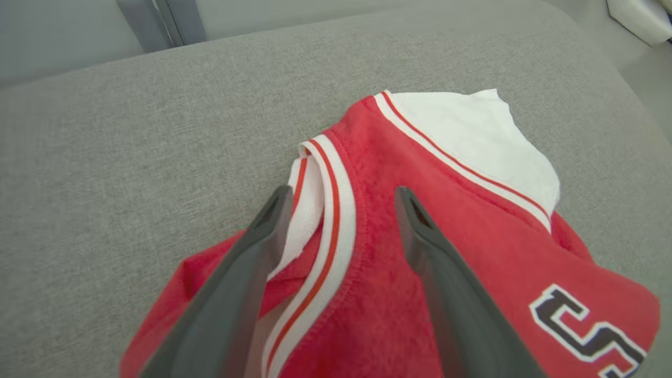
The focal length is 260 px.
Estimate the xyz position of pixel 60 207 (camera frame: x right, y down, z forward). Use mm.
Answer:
(-159, 16, 141)

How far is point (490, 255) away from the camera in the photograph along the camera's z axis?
0.11m

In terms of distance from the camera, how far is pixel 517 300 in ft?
0.34

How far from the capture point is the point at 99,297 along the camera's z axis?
13.0 cm

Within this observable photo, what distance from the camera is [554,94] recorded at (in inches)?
10.63

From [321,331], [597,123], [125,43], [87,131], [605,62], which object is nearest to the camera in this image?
[321,331]

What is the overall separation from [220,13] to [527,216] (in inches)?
21.24

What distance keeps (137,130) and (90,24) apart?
36.8cm

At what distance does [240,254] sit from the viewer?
7.2cm

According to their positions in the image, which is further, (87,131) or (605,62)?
(605,62)

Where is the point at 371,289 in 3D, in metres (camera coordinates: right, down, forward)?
(0.016, 0.047, 0.111)

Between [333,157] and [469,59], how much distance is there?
21.3 centimetres

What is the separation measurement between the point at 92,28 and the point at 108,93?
334 mm

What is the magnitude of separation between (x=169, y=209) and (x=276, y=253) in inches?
4.15

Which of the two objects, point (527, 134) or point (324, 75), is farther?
point (527, 134)

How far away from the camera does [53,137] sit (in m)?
0.15

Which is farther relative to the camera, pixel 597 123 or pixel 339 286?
pixel 597 123

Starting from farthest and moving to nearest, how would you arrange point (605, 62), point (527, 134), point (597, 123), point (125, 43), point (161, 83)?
point (125, 43) > point (605, 62) > point (597, 123) > point (527, 134) > point (161, 83)

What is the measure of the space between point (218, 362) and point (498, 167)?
0.626 ft

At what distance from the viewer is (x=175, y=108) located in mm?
178

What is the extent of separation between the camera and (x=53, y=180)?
145mm

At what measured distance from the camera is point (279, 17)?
50.2 centimetres

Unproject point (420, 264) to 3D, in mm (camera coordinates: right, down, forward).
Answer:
(26, 26, 79)
